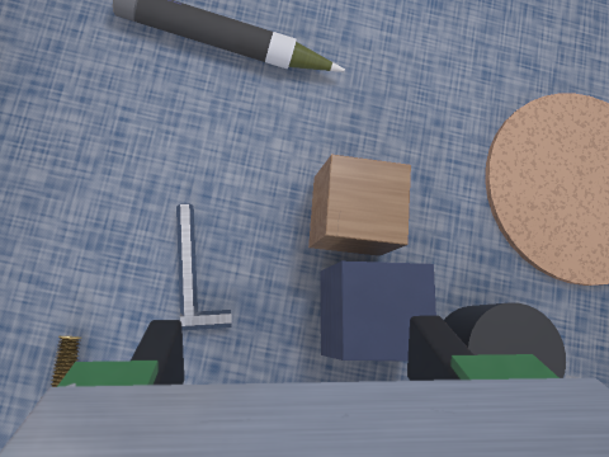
The z-distance from the camera to the cube near column 373, row 307 is 21.0 cm.
The z-distance from the camera to the hex key near column 189, row 278 is 22.9 cm.
Taking depth into account, the marker near column 222, row 33 and the hex key near column 189, row 278 are 11.9 cm apart.
The coaster near column 579, row 189 has a depth from the camera of 28.0 cm.
